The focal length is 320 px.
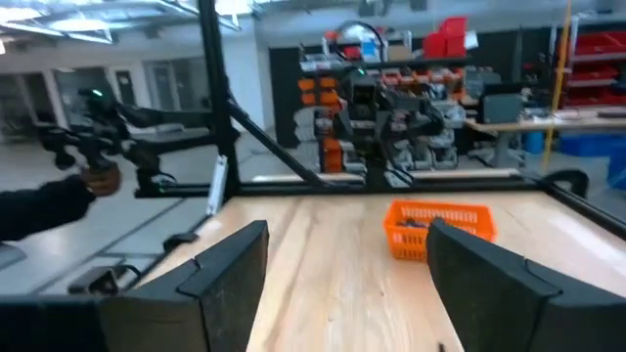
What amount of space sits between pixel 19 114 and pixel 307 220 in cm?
509.6

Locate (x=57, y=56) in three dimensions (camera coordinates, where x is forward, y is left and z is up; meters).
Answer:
(4.031, 3.309, 1.564)

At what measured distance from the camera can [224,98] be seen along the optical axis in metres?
0.745

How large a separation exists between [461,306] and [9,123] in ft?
18.234

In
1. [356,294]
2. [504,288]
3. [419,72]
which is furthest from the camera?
[419,72]

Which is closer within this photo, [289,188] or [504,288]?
[504,288]

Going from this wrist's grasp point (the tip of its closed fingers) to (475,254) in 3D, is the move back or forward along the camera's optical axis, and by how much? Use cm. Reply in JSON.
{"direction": "back", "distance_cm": 3.1}

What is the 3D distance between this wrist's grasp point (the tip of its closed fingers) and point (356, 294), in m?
0.322

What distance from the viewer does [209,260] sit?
0.243 feet

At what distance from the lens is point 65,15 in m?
3.932

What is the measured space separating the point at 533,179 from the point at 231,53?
4.616m

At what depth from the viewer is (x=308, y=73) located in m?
2.928

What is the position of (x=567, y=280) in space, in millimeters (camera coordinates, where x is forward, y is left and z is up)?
(66, -53, -21)

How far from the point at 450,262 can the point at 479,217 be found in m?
0.471

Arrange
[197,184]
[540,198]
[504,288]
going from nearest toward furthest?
[504,288] → [540,198] → [197,184]

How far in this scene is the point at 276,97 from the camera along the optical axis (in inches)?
178.46

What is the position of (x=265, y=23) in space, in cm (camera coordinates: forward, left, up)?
(443.0, 70.0, 216.2)

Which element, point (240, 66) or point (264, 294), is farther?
point (240, 66)

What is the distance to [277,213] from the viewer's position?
2.215 feet

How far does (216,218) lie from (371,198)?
13.44 inches

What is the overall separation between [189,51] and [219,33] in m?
4.115

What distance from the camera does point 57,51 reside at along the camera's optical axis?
13.197 feet

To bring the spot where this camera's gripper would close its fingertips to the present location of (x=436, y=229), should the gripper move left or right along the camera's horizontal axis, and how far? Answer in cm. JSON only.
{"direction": "right", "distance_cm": 2.7}

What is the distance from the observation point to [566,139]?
132.45 inches

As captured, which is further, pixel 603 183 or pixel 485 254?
pixel 603 183

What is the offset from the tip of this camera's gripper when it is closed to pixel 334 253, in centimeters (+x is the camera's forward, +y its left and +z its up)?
(39.5, -1.9, -10.1)

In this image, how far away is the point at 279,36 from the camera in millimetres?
4444
